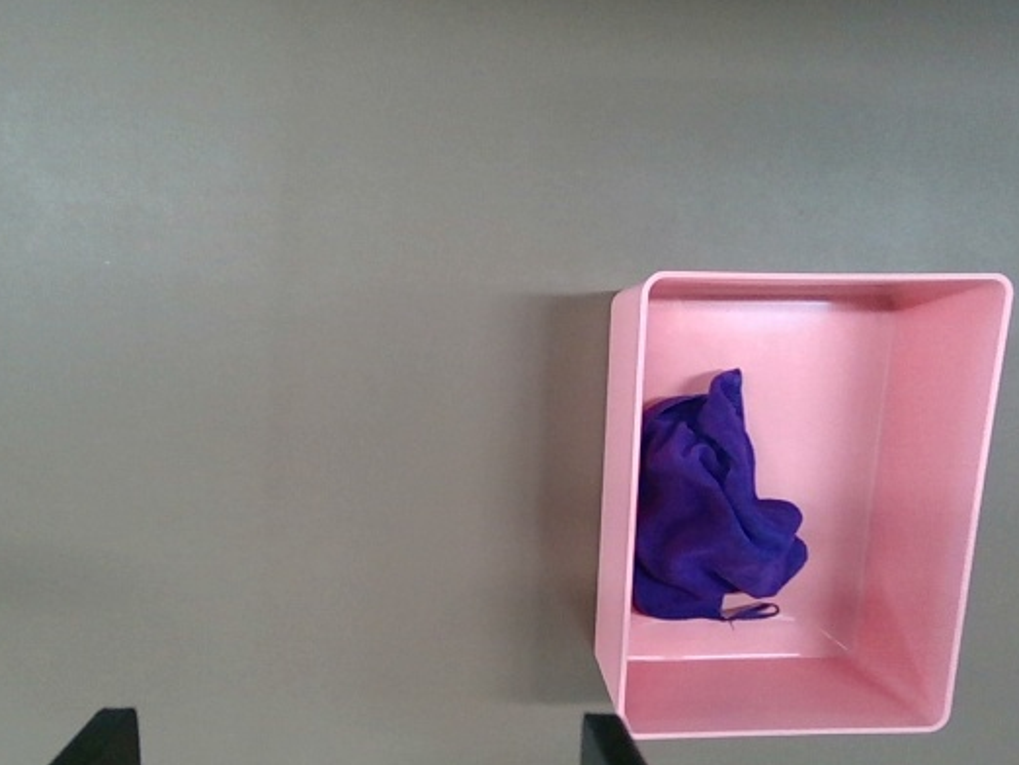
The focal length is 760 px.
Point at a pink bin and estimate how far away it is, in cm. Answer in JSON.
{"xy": [871, 369], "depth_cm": 58.5}
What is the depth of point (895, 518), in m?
0.58
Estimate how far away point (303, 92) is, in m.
0.53
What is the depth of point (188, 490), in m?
0.59
